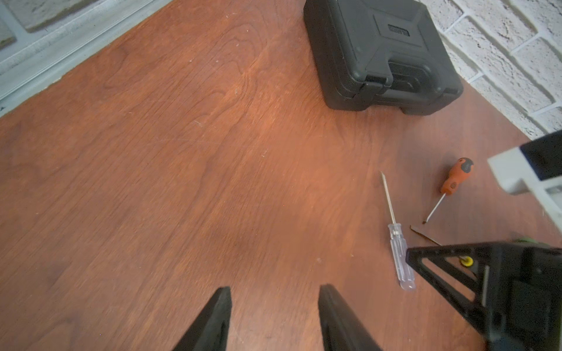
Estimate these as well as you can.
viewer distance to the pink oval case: Not visible.
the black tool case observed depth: 263 mm.
